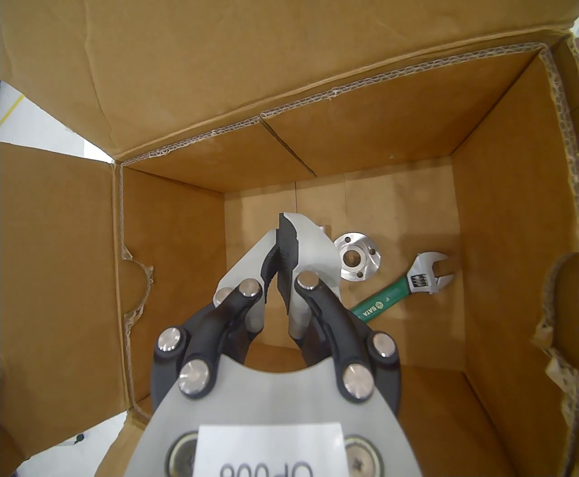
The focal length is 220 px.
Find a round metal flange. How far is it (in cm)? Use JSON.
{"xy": [358, 252], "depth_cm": 24.5}
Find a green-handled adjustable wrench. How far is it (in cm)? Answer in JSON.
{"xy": [421, 278], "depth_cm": 22.3}
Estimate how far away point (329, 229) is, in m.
0.275
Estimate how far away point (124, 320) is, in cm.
18.8
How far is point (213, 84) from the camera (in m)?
0.121
